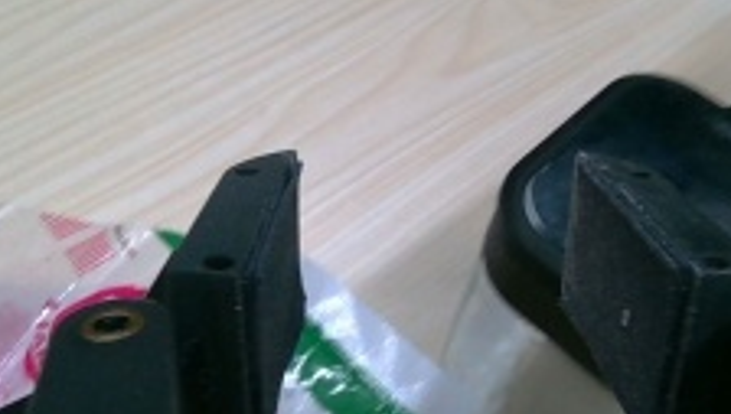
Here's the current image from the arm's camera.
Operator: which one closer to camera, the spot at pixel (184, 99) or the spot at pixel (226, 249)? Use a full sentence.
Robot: Comparing the spot at pixel (184, 99) with the spot at pixel (226, 249), the nearer to the camera is the spot at pixel (226, 249).
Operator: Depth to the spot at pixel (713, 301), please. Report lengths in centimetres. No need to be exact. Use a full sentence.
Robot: The spot at pixel (713, 301) lies at roughly 7cm from the camera.
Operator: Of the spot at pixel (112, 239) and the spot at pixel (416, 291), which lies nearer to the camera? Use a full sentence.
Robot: Measured from the camera, the closer of the spot at pixel (112, 239) and the spot at pixel (416, 291) is the spot at pixel (112, 239).
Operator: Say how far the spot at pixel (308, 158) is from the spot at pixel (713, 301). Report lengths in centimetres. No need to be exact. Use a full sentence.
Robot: The spot at pixel (308, 158) and the spot at pixel (713, 301) sit about 20cm from each other.
